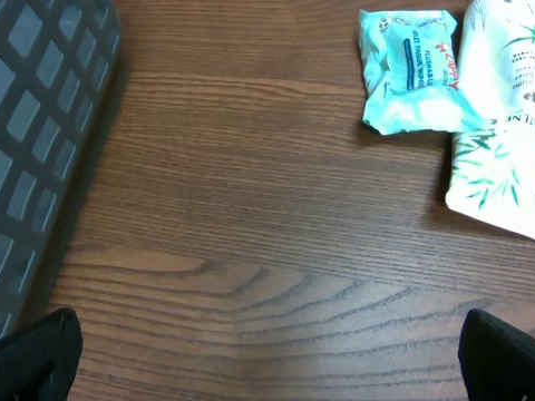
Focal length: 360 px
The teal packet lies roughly 8.4 inches from the fingertips.
